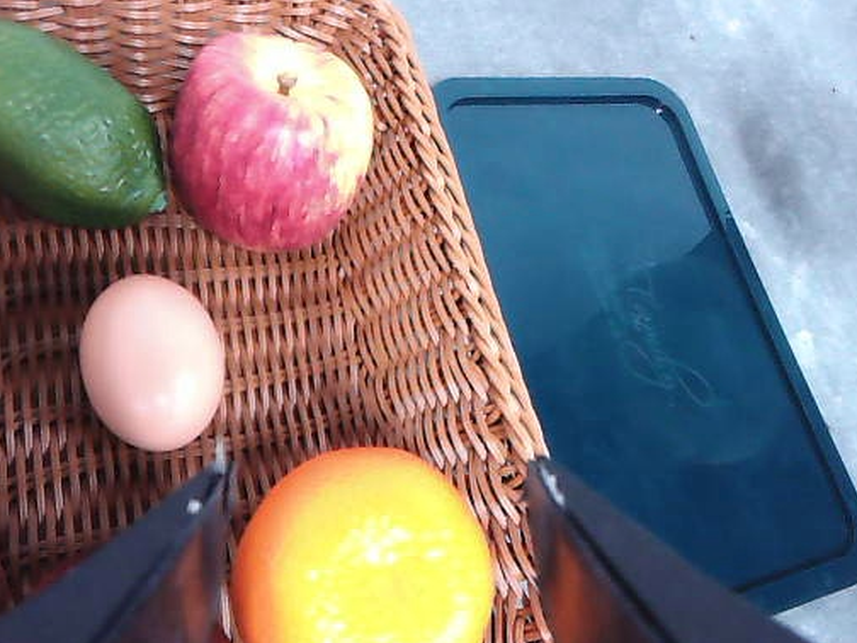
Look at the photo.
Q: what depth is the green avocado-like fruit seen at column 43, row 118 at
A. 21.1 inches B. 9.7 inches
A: B
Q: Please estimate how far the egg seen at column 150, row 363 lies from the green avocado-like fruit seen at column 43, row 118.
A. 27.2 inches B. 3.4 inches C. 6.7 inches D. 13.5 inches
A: B
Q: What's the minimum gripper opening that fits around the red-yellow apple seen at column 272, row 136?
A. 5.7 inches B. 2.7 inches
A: B
